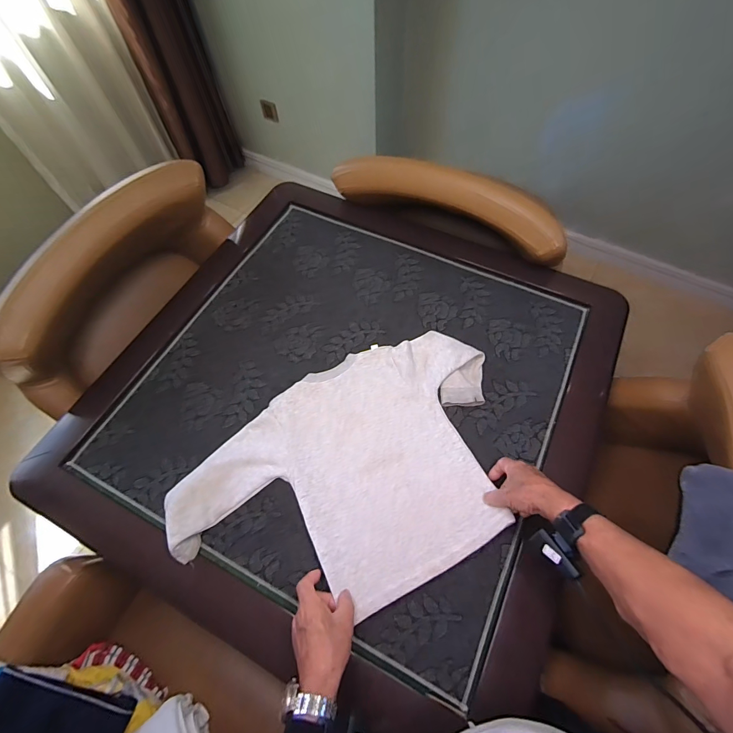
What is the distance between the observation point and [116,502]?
26.80 inches

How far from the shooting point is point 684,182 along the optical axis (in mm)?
1458

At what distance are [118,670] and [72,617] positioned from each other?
0.437 ft

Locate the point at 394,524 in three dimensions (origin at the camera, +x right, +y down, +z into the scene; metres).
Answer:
(0.048, 0.267, 0.643)

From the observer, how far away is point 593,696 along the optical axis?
576 millimetres

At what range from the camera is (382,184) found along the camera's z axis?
0.92 m

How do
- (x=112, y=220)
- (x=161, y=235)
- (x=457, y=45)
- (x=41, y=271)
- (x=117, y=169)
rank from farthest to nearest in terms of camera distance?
(x=117, y=169) → (x=457, y=45) → (x=161, y=235) → (x=112, y=220) → (x=41, y=271)

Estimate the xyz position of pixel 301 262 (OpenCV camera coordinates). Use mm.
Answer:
(-160, -257, 952)

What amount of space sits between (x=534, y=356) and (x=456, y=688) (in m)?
0.59

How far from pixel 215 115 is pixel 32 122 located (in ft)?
2.60

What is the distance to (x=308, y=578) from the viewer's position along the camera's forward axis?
1.843 feet

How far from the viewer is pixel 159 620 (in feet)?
2.70

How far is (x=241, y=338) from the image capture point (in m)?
0.84

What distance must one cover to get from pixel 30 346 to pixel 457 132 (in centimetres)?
186.3

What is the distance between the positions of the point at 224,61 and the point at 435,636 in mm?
2422

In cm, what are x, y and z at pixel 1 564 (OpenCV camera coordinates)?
(-120.7, 65.7, 127.8)

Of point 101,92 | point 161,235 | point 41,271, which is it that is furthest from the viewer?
point 101,92

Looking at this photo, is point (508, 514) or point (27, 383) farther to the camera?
point (27, 383)

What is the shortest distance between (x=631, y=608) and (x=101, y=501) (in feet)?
2.64

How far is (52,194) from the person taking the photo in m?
1.73

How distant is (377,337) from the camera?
83.6 centimetres

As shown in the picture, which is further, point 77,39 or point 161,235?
point 77,39

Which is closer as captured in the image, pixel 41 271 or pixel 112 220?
pixel 41 271
